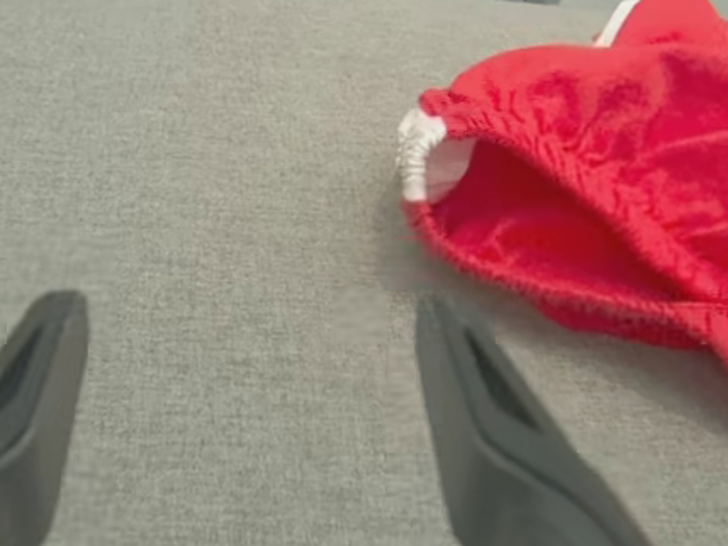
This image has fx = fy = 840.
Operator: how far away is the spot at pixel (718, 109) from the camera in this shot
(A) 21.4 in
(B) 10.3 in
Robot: B
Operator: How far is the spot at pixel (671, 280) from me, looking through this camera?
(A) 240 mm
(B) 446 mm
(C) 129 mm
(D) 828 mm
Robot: A
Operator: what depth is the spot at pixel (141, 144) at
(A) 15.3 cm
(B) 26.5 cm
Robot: B
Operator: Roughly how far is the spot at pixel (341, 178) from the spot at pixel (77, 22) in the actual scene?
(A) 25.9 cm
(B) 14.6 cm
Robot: B
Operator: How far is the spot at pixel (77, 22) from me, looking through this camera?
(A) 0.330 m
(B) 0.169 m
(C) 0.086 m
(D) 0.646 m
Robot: A
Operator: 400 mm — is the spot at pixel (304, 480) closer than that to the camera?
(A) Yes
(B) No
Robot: A
